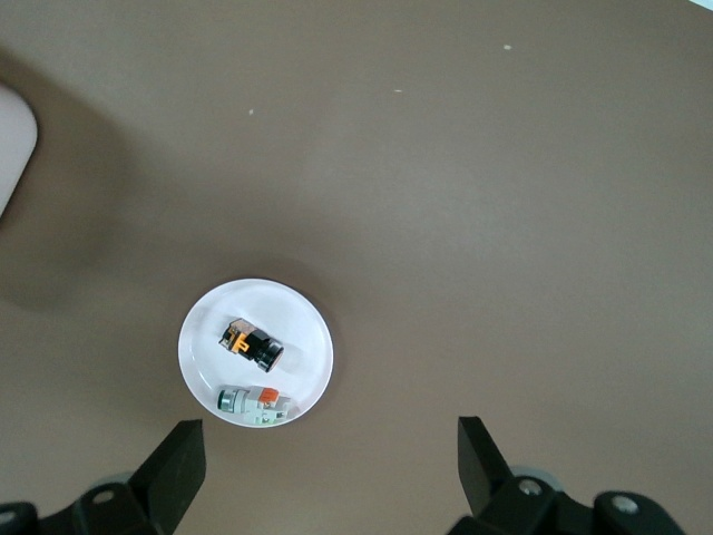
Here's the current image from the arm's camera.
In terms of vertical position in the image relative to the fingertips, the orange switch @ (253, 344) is further up.
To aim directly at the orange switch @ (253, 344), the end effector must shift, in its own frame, down.
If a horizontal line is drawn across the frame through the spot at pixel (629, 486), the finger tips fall above it.
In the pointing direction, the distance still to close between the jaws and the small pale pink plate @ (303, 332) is 35.0 centimeters.
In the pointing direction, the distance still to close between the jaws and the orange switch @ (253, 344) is 32.3 centimeters.
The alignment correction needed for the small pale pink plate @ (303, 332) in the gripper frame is 5.2 centimeters left and 5.7 centimeters down.
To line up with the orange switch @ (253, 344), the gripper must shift left.
